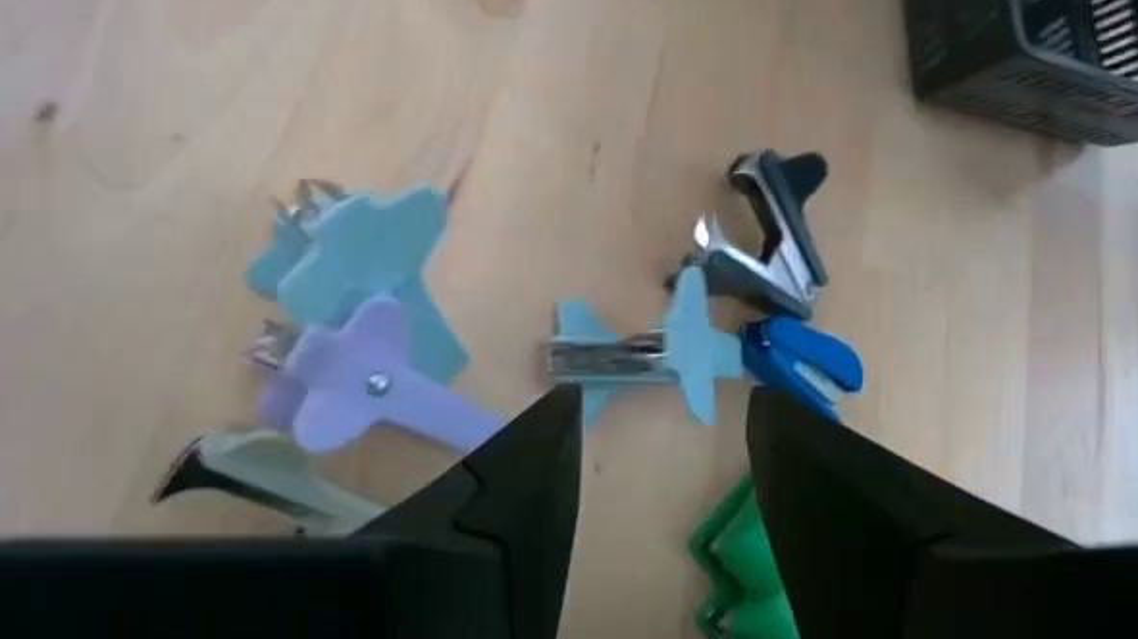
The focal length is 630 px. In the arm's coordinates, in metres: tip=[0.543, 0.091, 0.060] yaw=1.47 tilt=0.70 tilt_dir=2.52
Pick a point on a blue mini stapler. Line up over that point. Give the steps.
Blue mini stapler: at (801, 360)
Where the gripper would land: (555, 430)
Offset right in the picture ≈ 0.075 m
Offset up in the picture ≈ 0.022 m
Picture right, in the arm's axes = (cos(yaw), sin(yaw)) = (cos(1.47), sin(1.47)) = (0.101, 0.995)
Picture up, in the arm's axes = (-sin(yaw), cos(yaw)) = (-0.995, 0.101)
Move = offset right * picture right + offset up * picture up = 0.075 * (0.101, 0.995) + 0.022 * (-0.995, 0.101) = (-0.014, 0.077) m
Goal = tip + move = (0.543, 0.091) + (-0.014, 0.077) = (0.529, 0.168) m
Length of the move = sqrt((-0.014)^2 + 0.077^2) = 0.078 m
Lined up before moving (within 0.02 m)? 0.078 >= 0.02, so no
